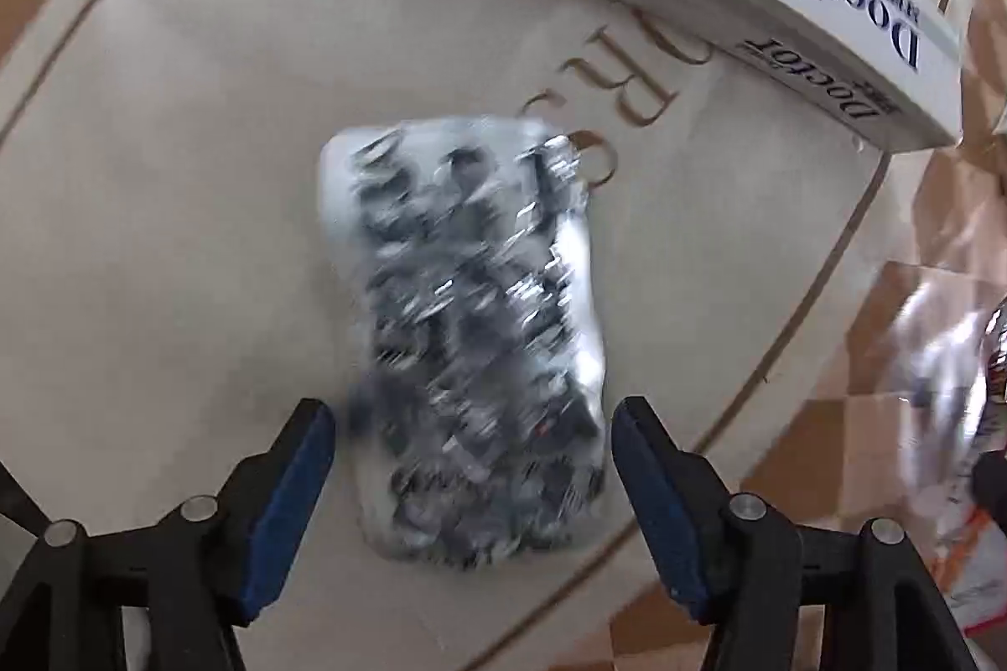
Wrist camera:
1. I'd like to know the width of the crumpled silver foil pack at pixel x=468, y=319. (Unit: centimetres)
About 6.0 centimetres.
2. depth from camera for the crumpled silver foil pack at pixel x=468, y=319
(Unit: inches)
About 4.8 inches.
